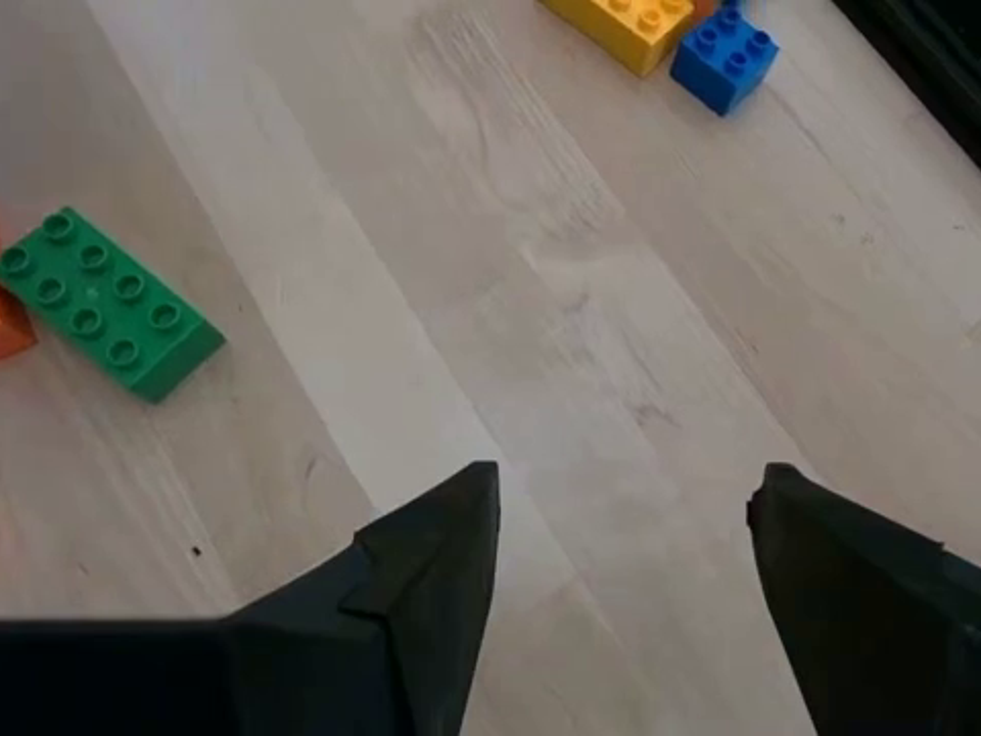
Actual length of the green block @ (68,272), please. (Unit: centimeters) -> 6.8 cm.
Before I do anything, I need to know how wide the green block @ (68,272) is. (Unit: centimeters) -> 3.1 cm.
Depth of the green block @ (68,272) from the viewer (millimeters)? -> 212 mm.
